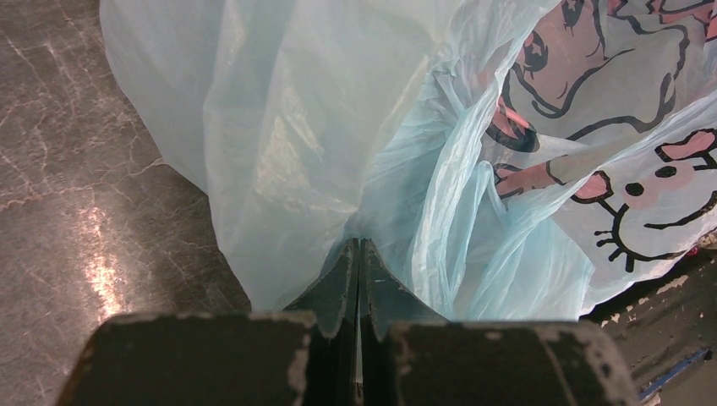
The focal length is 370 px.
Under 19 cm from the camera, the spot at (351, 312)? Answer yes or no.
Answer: yes
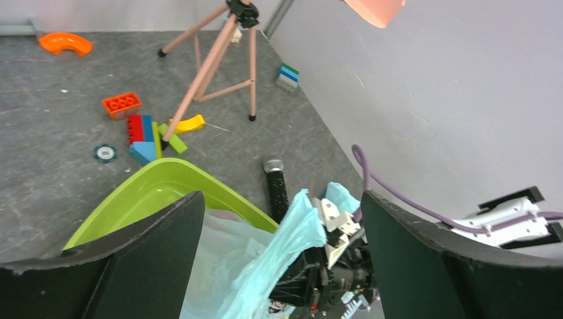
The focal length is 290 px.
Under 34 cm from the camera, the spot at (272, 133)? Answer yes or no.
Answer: no
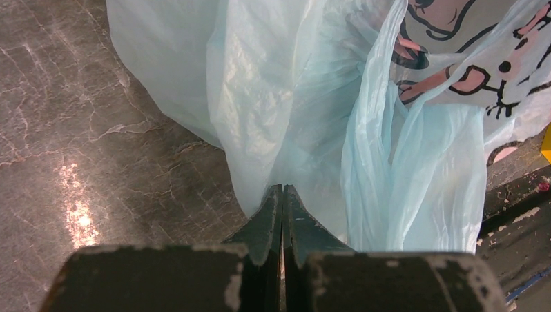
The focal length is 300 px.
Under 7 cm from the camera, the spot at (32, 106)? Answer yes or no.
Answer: no
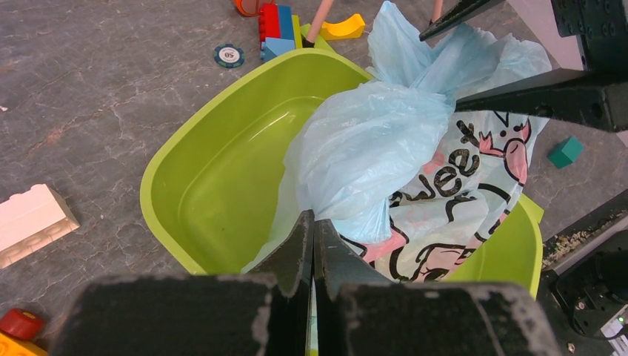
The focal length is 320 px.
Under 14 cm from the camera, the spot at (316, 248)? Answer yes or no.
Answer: yes
